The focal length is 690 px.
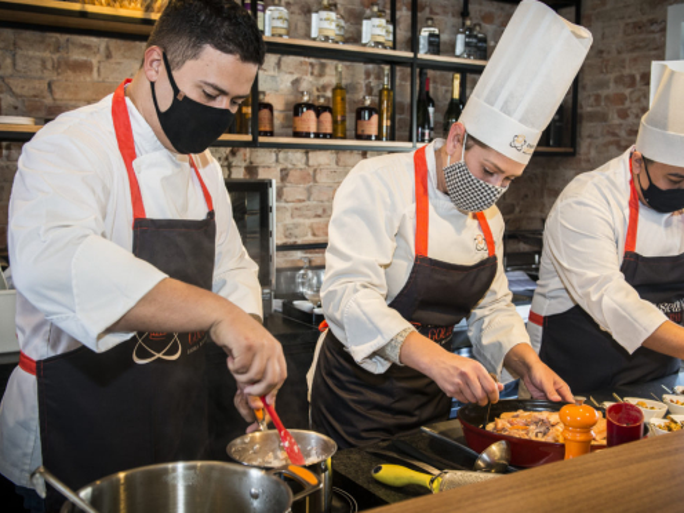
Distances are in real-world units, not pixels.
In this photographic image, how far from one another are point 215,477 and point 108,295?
14.5 inches

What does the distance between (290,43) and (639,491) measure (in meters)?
2.93

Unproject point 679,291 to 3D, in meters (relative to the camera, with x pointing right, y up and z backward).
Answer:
(1.11, -0.12, -2.23)

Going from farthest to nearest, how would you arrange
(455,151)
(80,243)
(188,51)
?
(455,151)
(188,51)
(80,243)

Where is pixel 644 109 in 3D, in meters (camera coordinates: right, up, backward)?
(1.70, 0.82, -3.81)

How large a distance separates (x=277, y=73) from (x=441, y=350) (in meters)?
2.34

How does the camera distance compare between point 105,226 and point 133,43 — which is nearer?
point 105,226

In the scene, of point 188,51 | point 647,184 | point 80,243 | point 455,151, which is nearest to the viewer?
point 80,243

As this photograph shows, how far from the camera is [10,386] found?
163 cm

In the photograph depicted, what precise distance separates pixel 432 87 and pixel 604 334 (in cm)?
222

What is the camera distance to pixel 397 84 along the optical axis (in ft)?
12.7

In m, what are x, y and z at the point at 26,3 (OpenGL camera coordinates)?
(-1.17, 0.94, -2.64)

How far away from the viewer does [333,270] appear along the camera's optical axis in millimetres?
1767

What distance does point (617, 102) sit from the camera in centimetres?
400

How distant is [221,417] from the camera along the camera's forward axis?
2.88 m

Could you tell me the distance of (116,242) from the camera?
1.53 metres

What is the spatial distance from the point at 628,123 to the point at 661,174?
1.95 m

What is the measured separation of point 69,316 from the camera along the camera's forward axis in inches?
45.3

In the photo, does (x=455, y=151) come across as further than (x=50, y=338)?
Yes

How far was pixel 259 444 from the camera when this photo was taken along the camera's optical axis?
119cm

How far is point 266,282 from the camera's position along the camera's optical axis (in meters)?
3.19

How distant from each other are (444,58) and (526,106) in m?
2.04

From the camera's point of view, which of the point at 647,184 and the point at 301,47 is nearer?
the point at 647,184
